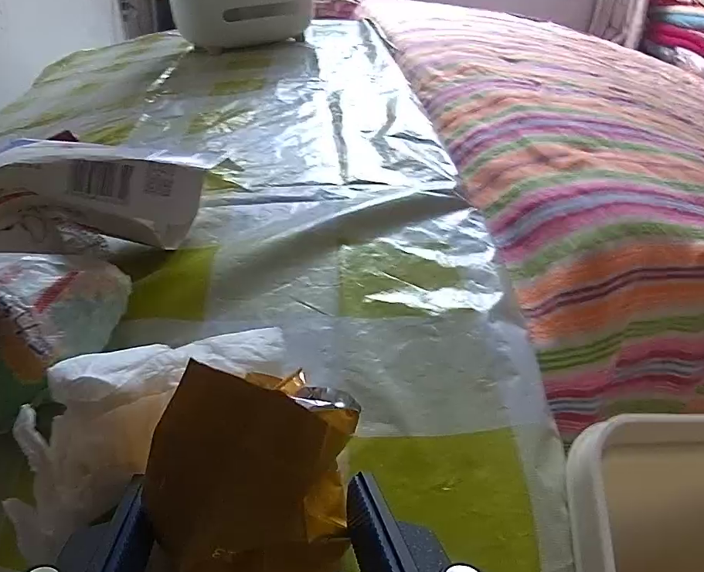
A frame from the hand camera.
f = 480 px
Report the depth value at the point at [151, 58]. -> 64.2 cm
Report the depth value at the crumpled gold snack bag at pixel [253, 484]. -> 8.4 cm
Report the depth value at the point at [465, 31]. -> 80.6 cm
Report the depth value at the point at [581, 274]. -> 25.3 cm
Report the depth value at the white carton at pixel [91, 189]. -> 17.3 cm
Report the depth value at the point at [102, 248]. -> 20.8 cm
